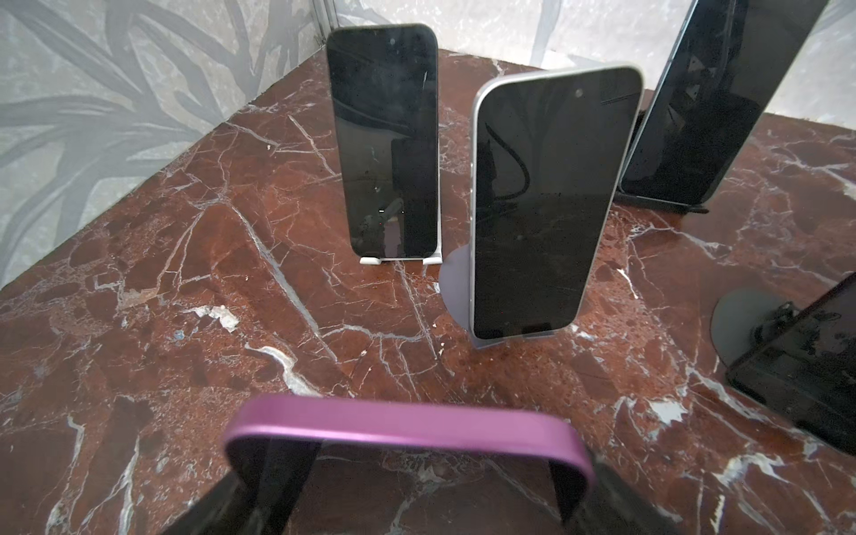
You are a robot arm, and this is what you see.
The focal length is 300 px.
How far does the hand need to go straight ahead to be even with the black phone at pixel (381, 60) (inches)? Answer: 6.6 in or so.
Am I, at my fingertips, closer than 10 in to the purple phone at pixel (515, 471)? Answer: Yes
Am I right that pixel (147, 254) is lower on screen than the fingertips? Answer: No.
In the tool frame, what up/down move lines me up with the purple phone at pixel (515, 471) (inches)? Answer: Go 4.0 in down.
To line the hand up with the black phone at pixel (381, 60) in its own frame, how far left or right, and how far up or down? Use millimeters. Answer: Go 20 mm left and 113 mm up.
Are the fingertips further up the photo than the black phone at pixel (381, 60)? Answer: No.
